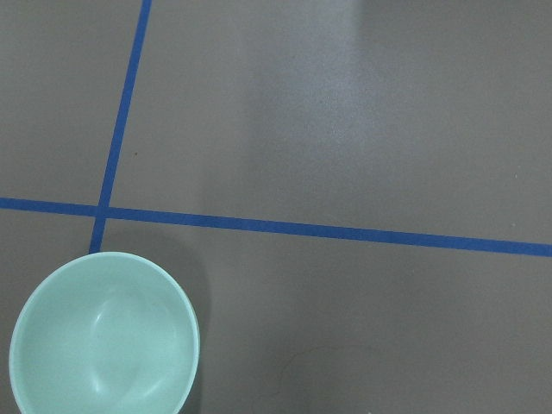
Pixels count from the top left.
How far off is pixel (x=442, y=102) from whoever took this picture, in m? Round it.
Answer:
Somewhere near 0.36 m.
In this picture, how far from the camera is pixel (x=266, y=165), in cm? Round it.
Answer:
About 36 cm.
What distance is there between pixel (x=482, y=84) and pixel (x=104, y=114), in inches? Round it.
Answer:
I'd say 14 in.
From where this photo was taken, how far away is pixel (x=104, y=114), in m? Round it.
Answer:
Pixel (x=104, y=114) sits about 0.38 m away.
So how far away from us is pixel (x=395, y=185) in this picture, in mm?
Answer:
Maybe 344 mm.
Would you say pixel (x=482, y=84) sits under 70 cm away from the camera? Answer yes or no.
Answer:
Yes
